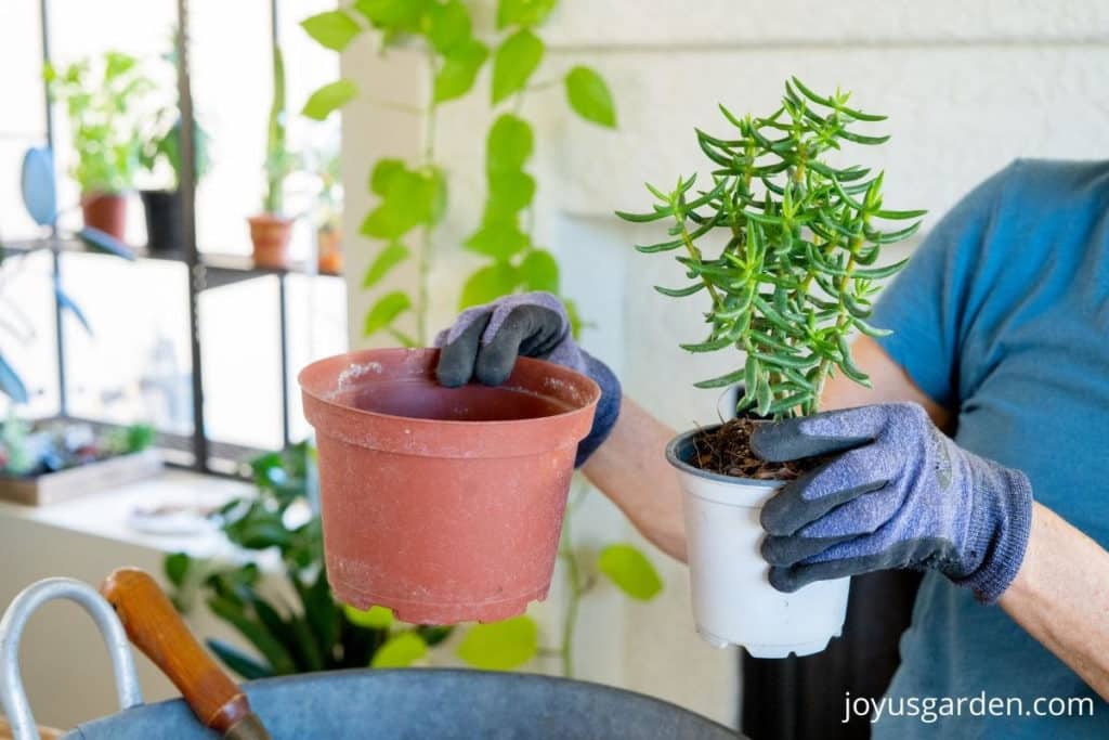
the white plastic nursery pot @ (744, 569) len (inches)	5.4
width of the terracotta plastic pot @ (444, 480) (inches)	6.2
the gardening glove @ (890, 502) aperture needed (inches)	3.6
